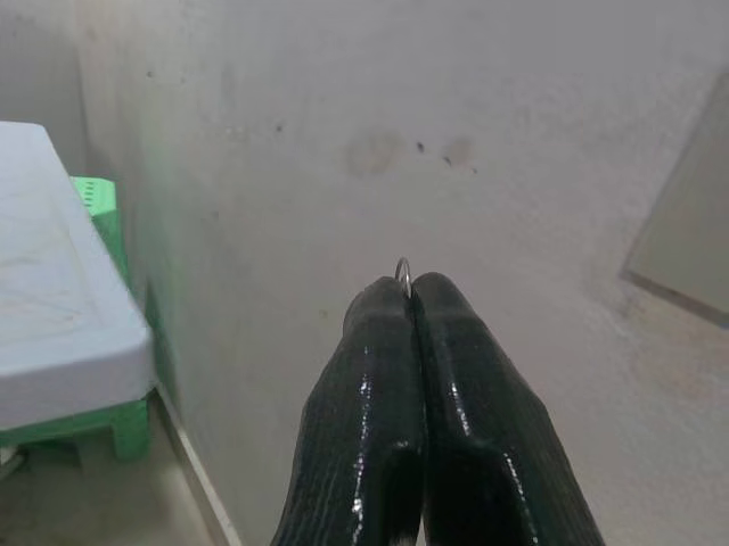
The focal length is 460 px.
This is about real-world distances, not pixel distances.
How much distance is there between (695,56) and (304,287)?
15.89 inches

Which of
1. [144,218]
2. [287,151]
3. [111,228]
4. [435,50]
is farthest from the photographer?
[144,218]

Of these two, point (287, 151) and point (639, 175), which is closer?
point (639, 175)

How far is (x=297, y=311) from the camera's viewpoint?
55.1 centimetres

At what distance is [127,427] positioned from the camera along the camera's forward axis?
3.149ft

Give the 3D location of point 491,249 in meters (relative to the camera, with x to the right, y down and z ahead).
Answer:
(0.088, -0.013, 0.321)

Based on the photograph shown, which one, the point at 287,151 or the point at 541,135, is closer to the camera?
the point at 541,135

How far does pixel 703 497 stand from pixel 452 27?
322mm

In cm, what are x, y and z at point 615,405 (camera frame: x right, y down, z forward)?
(14.4, 7.9, 26.4)

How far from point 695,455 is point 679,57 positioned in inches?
7.84

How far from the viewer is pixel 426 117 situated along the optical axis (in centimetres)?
35.7

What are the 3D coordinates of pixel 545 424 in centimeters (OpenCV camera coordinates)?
(2.5, 2.1, 6.3)

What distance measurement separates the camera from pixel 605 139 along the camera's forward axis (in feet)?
0.83

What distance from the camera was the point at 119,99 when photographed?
1.08m

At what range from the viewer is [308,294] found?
0.53 metres

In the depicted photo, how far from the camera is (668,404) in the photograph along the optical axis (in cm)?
24.2

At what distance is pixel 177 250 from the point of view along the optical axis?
895 mm

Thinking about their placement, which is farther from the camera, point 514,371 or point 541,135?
point 541,135

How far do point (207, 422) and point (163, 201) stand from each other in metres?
0.44

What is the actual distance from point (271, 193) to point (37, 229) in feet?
0.81

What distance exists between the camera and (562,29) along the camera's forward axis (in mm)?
267

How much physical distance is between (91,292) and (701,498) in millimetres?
423

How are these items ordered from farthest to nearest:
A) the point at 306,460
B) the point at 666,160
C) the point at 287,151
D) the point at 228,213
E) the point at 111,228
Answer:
the point at 111,228 > the point at 228,213 > the point at 287,151 > the point at 666,160 > the point at 306,460
